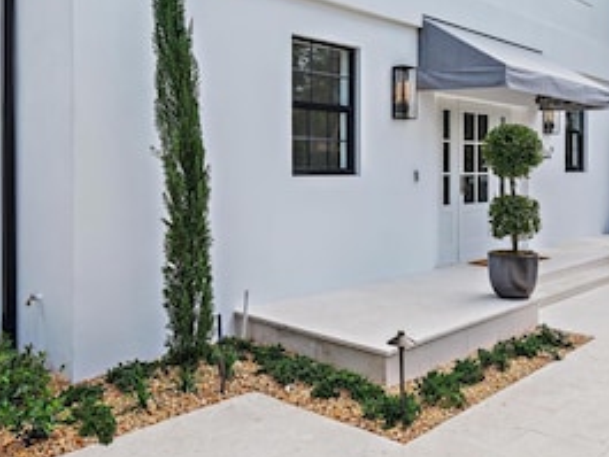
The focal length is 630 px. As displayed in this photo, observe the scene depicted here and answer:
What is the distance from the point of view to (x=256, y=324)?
258 inches

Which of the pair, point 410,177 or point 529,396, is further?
point 410,177

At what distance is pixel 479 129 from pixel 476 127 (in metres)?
0.09

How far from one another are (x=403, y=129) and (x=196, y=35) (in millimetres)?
3447

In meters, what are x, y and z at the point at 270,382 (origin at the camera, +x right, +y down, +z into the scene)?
(-0.27, 1.30, 5.63)

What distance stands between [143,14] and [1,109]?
1.72 meters

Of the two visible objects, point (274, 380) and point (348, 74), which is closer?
point (274, 380)

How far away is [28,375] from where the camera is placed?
5200 mm

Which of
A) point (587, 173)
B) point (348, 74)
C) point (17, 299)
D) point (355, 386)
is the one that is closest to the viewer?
point (355, 386)

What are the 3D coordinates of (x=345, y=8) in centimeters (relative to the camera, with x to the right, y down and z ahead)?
(52, -270, 749)

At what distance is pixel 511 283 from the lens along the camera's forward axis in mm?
6946

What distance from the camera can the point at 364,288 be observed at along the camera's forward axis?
25.5 ft

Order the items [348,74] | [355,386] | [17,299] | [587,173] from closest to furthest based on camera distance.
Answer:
[355,386] → [17,299] → [348,74] → [587,173]

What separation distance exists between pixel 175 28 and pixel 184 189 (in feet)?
4.55

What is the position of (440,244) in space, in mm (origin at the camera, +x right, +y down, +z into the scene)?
(2077, 217, 9526)

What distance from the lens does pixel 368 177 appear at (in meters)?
8.05

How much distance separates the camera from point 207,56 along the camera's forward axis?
6.21 m

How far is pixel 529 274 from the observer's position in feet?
22.7

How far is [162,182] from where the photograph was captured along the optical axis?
596cm

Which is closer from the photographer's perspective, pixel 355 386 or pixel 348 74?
pixel 355 386

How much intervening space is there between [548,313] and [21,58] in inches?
263

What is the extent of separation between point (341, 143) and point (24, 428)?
4687 mm

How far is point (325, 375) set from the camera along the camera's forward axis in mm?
5479
